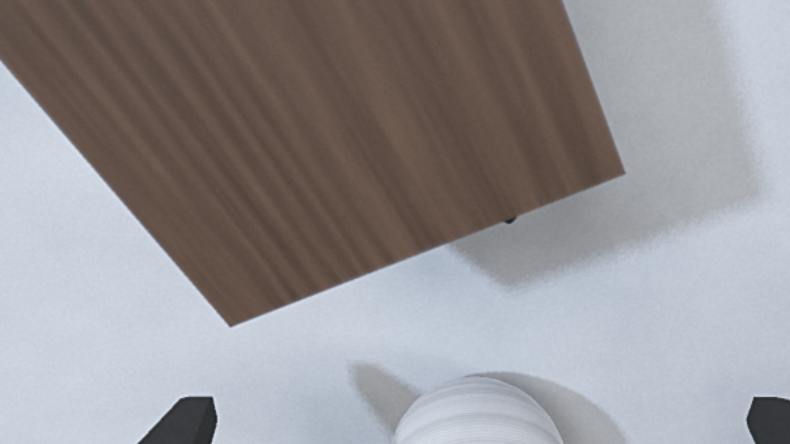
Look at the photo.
Lining my fingers up with the spot at column 582, row 427 takes a sideways move of 0.031 m to the right.
Getting the TCP in line with the spot at column 543, row 271 takes 0.016 m to the right and 0.005 m up.
Aiming the end effector at the spot at column 782, row 198 requires, in the camera image, a move up.
To line the gripper up with the spot at column 782, row 198, it needs to move 0.061 m to the right.
The along-axis distance from the fingertips to the spot at column 582, row 427 works out to 0.035 m.
In the wrist view, the vertical jog that puts the tool tip in line with the spot at column 582, row 427 is 0.046 m down.
